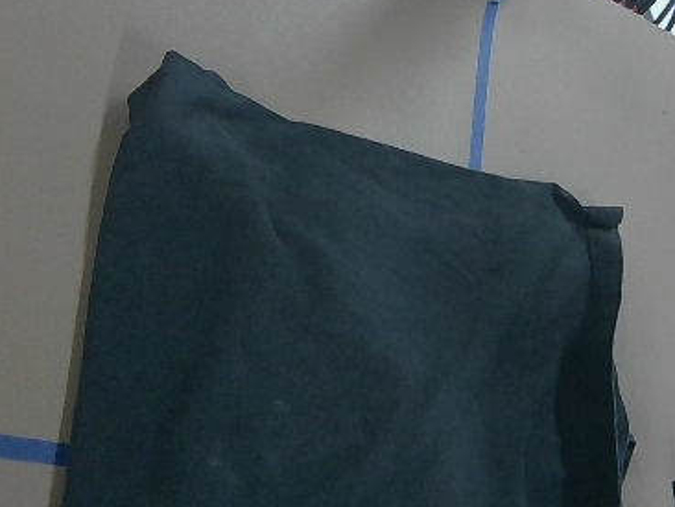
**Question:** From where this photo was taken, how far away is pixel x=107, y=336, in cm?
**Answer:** It's about 42.7 cm away.

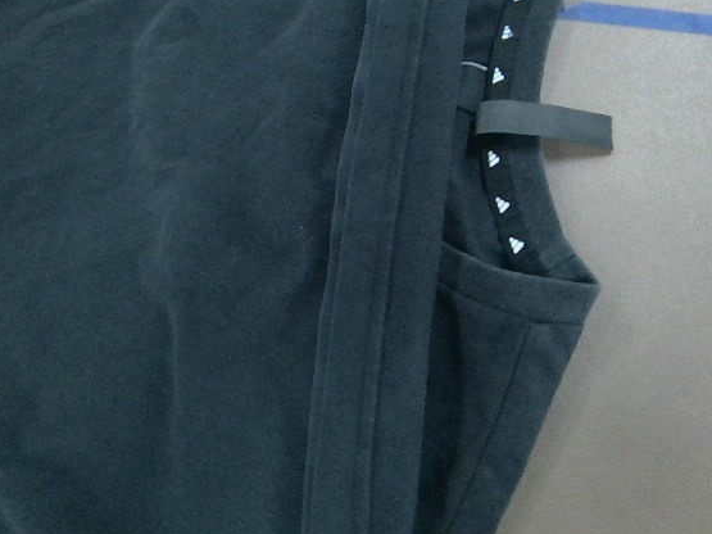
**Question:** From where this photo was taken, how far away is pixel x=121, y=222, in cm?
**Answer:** It's about 26.2 cm away.

